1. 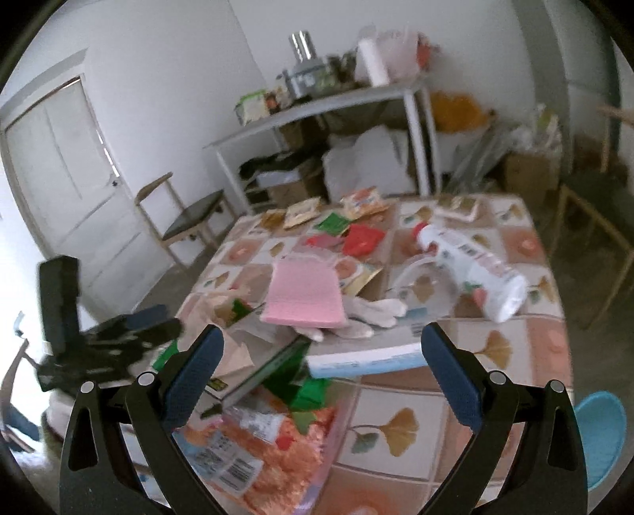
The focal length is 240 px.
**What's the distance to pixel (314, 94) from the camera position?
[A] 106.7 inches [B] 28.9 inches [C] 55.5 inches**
B

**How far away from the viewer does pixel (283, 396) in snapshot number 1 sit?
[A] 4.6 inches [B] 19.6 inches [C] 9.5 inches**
C

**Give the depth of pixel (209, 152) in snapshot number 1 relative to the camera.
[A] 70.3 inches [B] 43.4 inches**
A

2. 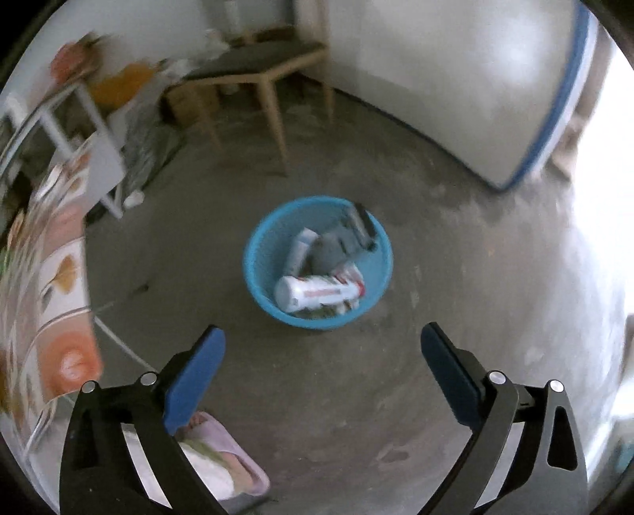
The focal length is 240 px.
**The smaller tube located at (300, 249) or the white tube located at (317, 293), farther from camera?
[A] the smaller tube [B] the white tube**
A

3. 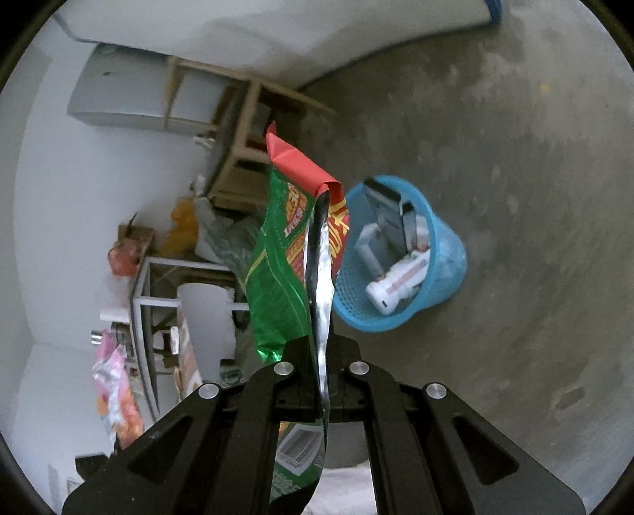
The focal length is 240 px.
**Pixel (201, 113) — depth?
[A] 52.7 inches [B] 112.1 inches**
A

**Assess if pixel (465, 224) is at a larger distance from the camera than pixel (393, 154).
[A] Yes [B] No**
B

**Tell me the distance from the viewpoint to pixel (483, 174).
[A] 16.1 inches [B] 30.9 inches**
A

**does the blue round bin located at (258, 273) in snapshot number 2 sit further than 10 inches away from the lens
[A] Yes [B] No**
A

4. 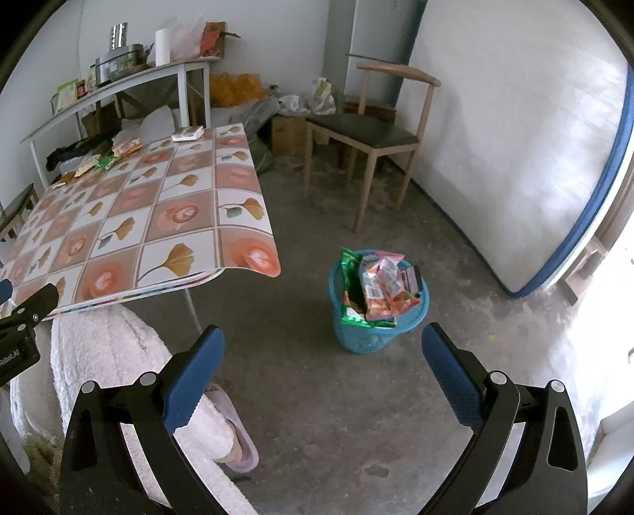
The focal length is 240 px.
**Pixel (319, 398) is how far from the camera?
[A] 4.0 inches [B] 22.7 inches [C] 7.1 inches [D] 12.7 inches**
B

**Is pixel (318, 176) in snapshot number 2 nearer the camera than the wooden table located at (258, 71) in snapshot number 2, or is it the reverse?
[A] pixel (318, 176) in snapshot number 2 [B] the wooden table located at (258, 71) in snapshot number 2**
B

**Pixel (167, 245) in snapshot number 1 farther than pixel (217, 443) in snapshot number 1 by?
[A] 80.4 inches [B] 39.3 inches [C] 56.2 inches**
B

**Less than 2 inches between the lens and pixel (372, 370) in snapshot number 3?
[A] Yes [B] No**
B

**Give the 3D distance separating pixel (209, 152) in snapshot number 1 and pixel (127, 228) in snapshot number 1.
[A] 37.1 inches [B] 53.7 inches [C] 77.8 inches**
A

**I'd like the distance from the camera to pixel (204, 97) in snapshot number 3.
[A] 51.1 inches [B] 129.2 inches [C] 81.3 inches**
A

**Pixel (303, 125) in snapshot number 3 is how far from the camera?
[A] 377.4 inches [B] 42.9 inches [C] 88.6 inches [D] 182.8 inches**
B

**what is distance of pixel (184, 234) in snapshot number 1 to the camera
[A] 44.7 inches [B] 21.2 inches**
A

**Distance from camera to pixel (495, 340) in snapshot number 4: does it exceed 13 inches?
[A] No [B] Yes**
B

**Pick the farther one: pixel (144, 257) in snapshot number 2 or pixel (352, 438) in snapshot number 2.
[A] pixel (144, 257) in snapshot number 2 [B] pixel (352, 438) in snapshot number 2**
A

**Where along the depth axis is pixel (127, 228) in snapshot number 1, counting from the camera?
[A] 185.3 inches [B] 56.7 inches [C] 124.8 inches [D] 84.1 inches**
B

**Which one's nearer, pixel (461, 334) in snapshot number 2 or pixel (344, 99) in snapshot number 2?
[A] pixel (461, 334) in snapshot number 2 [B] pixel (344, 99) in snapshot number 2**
A

